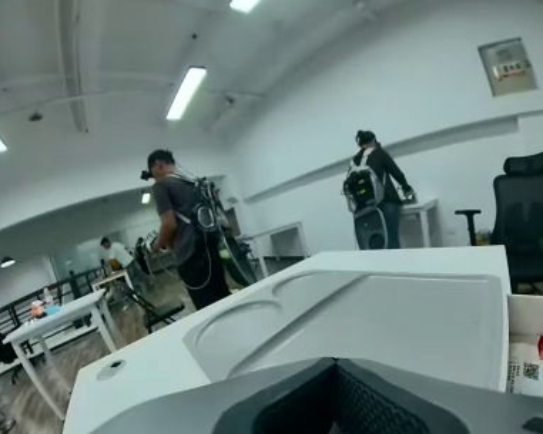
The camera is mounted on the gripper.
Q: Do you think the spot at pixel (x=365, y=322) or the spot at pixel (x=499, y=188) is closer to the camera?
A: spot at pixel (x=365, y=322)
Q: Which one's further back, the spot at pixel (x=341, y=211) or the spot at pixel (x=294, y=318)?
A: spot at pixel (x=341, y=211)
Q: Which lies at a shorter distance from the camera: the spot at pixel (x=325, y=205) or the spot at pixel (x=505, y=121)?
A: spot at pixel (x=505, y=121)
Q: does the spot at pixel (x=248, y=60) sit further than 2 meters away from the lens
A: yep
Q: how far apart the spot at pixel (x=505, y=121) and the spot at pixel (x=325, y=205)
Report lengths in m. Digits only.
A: 2.5
